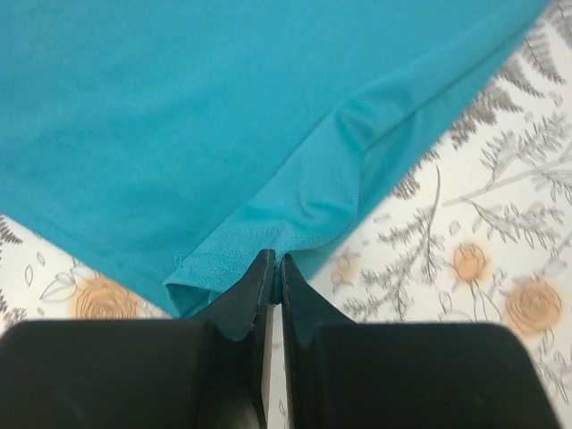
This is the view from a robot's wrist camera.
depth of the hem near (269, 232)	0.18 m
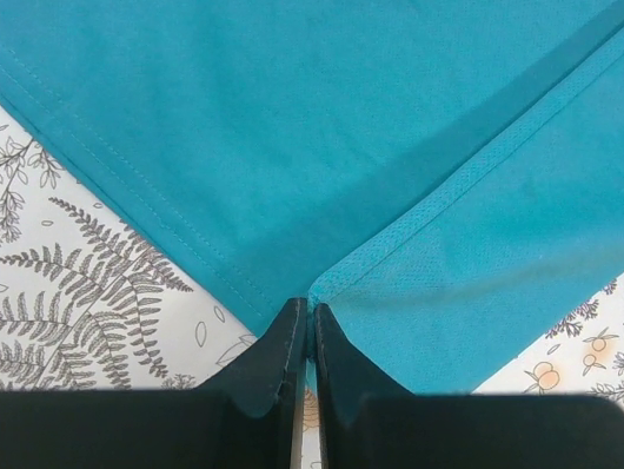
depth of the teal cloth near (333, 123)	0.21 m
